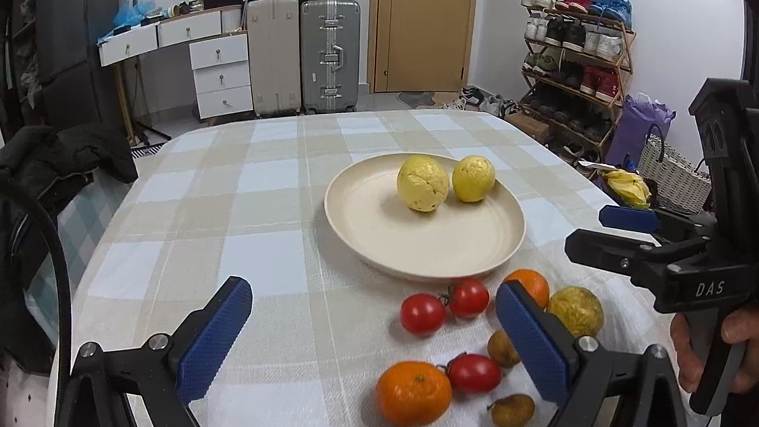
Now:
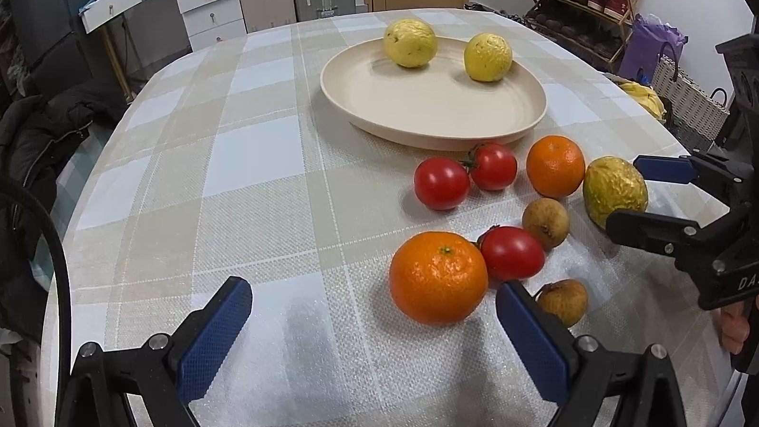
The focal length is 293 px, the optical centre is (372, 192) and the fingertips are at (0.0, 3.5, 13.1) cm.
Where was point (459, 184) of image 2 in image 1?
[437, 317]
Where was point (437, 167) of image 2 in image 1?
[420, 303]
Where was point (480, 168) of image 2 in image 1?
[456, 303]
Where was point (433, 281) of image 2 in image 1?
[408, 400]
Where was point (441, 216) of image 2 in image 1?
[421, 339]
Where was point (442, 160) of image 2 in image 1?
[424, 296]
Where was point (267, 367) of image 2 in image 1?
out of view
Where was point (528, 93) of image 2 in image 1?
[509, 214]
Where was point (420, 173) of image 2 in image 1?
[405, 307]
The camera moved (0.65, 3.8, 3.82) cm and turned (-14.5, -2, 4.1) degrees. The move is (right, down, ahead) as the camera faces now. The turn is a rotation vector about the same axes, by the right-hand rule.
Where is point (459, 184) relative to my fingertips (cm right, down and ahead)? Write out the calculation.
Same point in image 1: (437, 317)
Lens distortion: too large to triangulate
Depth ≈ 15.6 cm
Right of the camera ≈ 4.8 cm
Down from the camera ≈ -0.4 cm
From the fingertips = (right, down, depth) - fingertips = (4.8, -0.4, 15.6) - (0.0, 3.5, 13.1) = (4.8, -3.9, 2.5) cm
Would closing now pinch that exact spot? no
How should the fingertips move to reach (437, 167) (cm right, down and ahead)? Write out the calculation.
Same point in image 1: (420, 303)
Lens distortion: too large to triangulate
Depth ≈ 15.8 cm
Right of the camera = (x - centre x) · depth / focal length = (437 - 372) · 15.8 / 293 = 3.5 cm
Down from the camera = (y - centre y) · depth / focal length = (167 - 192) · 15.8 / 293 = -1.3 cm
From the fingertips = (right, down, depth) - fingertips = (3.5, -1.3, 15.8) - (0.0, 3.5, 13.1) = (3.5, -4.8, 2.7) cm
Would closing now pinch that exact spot? no
